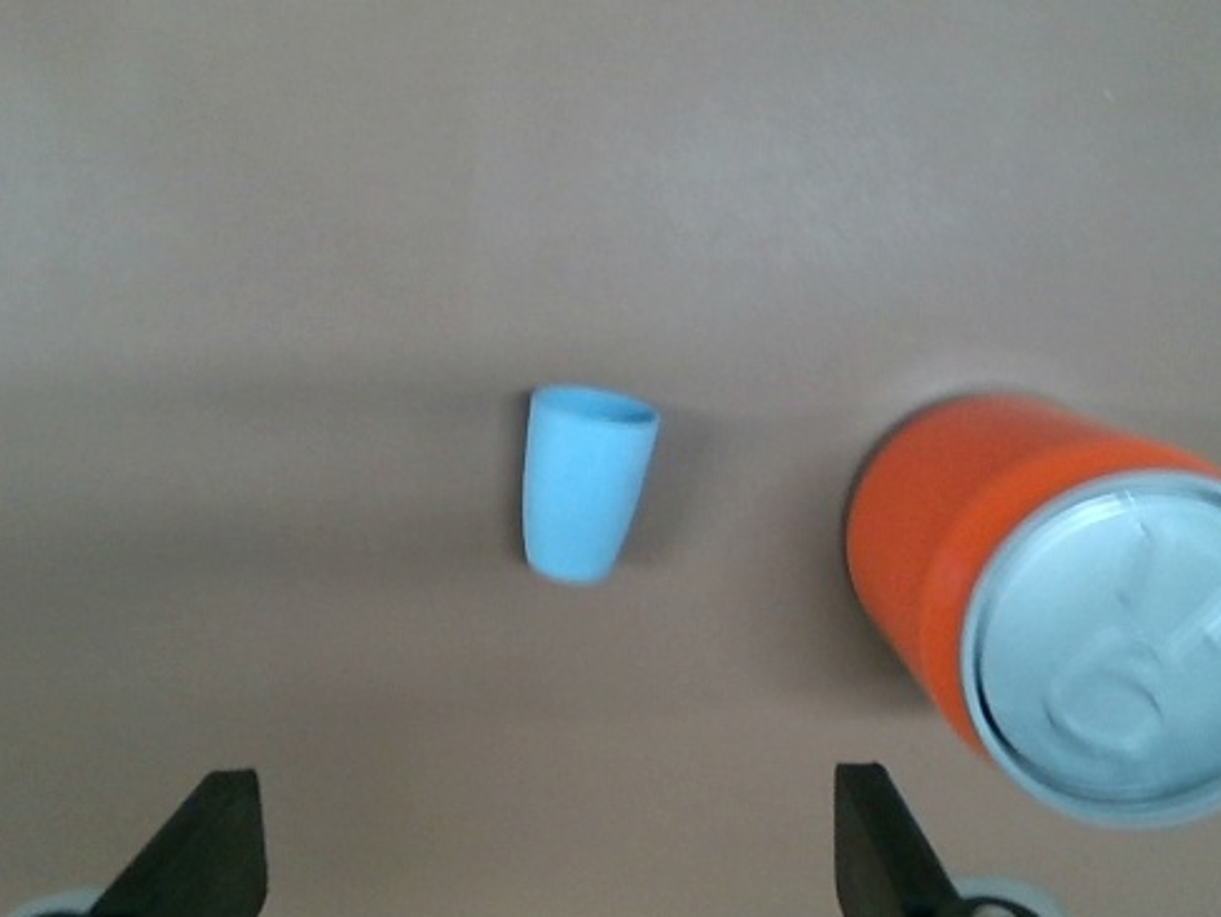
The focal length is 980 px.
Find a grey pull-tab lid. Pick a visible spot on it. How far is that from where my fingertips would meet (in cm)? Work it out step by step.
Where the fingertips would meet: at (550, 780), depth ≈ 16.4 cm
Grey pull-tab lid: at (1146, 654), depth ≈ 43.4 cm
Ahead = object depth − fingertip depth = 43.4 − 16.4 = 27.0 cm
Right of the fingertips ≈ 25.0 cm
Down from the fingertips ≈ 4.3 cm
Straight-line distance = √(ahead² + right² + down²) = √(27.0² + 25.0² + 4.3²) = 37.0 cm
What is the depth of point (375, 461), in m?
0.637
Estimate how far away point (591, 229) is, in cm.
60.8
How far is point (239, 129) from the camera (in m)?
0.604
